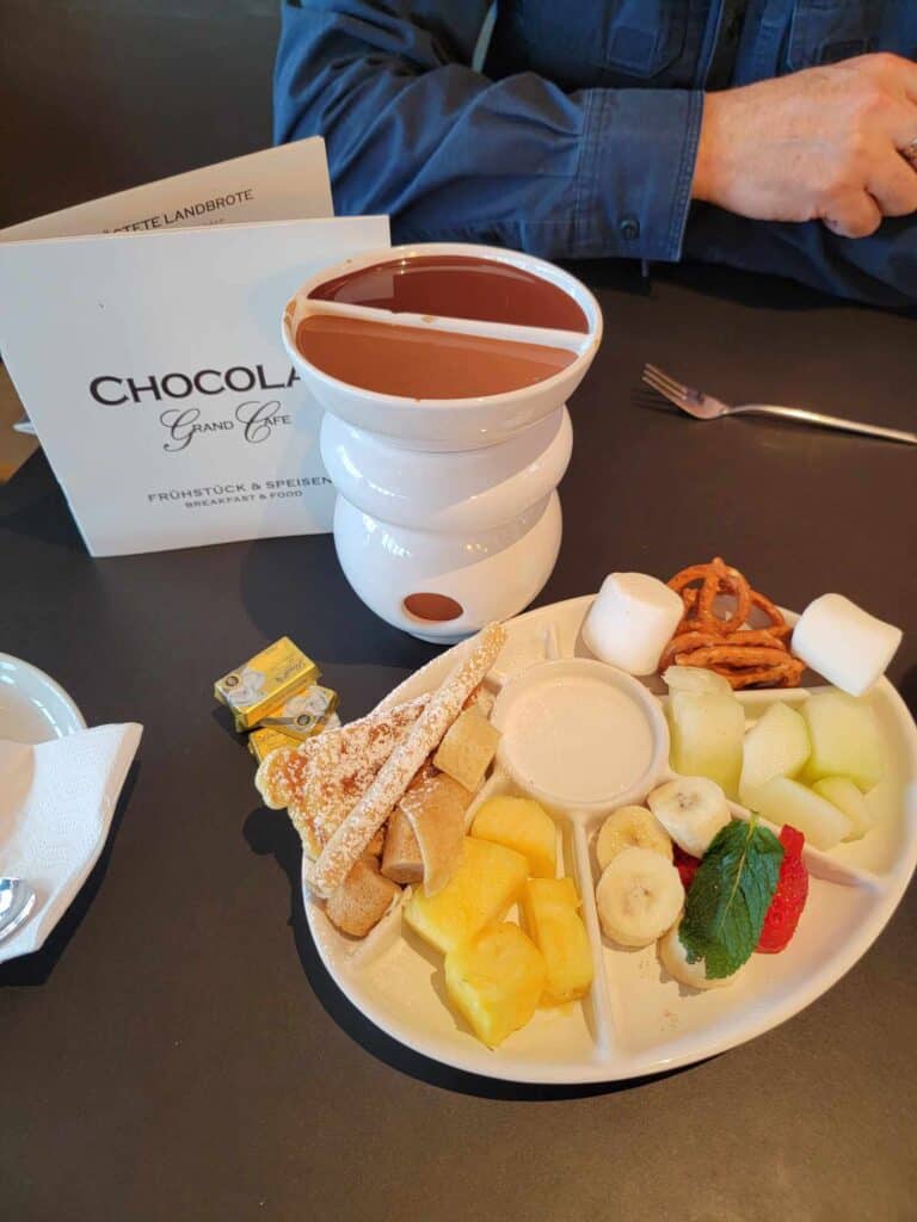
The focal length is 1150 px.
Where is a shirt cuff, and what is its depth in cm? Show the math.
Location: (635, 172)
Opposite edges: (620, 257), (652, 90)
Apparent size = √((652 - 620)² + (257 - 90)²) = 170 px
Physical size ≈ 8.6 cm
Depth = focal length × physical size / apparent size = 1150 × 8.6 / 170 = 58.2 cm
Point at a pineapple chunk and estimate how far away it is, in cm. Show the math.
Location: (496, 981)
Opposite edges: (490, 1047), (503, 924)
Apparent size = √((503 - 490)² + (1047 - 924)²) = 124 px
Physical size ≈ 3.6 cm
Depth = focal length × physical size / apparent size = 1150 × 3.6 / 124 = 33.4 cm
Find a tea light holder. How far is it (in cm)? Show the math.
Location: (448, 467)
Opposite edges: (444, 643), (455, 244)
Apparent size = √((455 - 444)² + (643 - 244)²) = 399 px
Physical size ≈ 13.6 cm
Depth = focal length × physical size / apparent size = 1150 × 13.6 / 399 = 39.2 cm
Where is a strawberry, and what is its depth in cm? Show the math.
Location: (786, 895)
Opposite edges: (774, 954), (798, 831)
Apparent size = √((798 - 774)² + (954 - 831)²) = 125 px
Physical size ≈ 3.8 cm
Depth = focal length × physical size / apparent size = 1150 × 3.8 / 125 = 35.0 cm
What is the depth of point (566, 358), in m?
0.372
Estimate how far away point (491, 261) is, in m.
0.414
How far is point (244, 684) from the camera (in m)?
0.410
